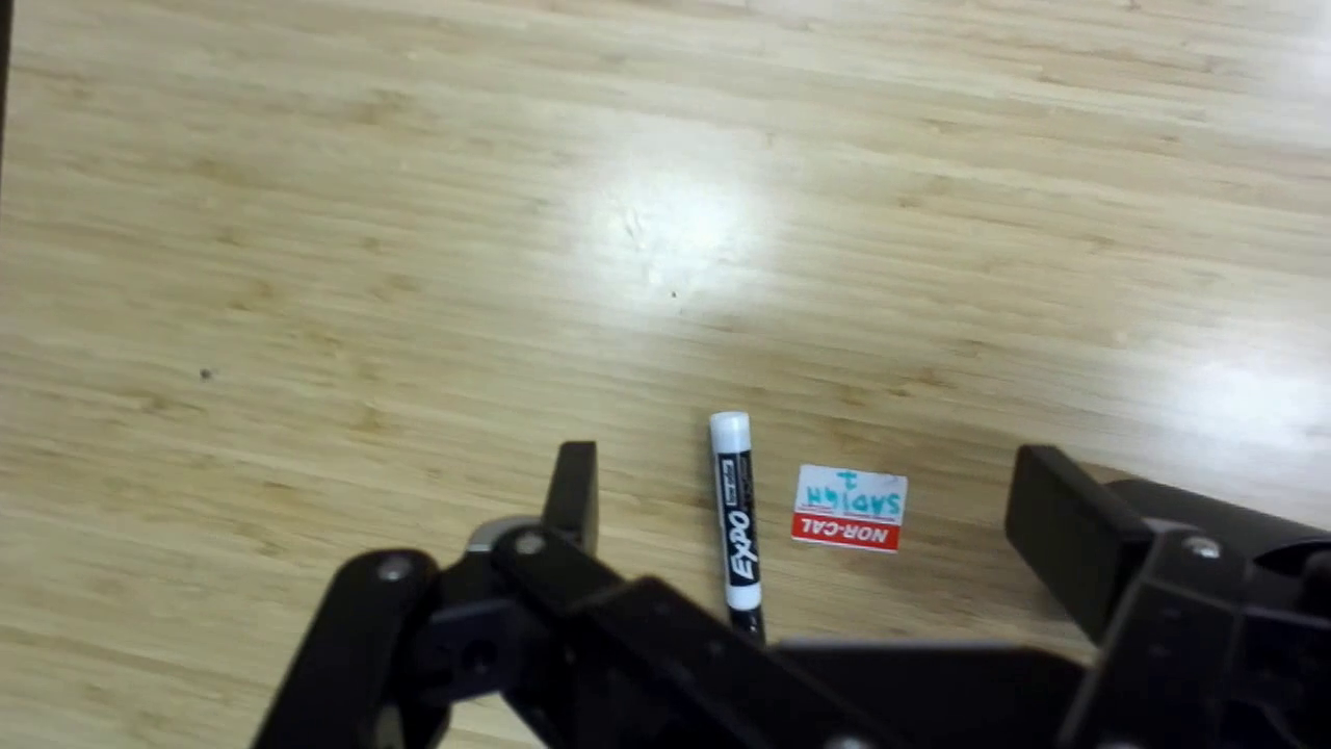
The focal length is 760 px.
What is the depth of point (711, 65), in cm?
35.0
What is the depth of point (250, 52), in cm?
36.9
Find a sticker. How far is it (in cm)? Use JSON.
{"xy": [847, 500], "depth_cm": 36.4}
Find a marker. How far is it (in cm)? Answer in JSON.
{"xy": [732, 443], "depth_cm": 34.5}
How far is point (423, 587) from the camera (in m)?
0.104
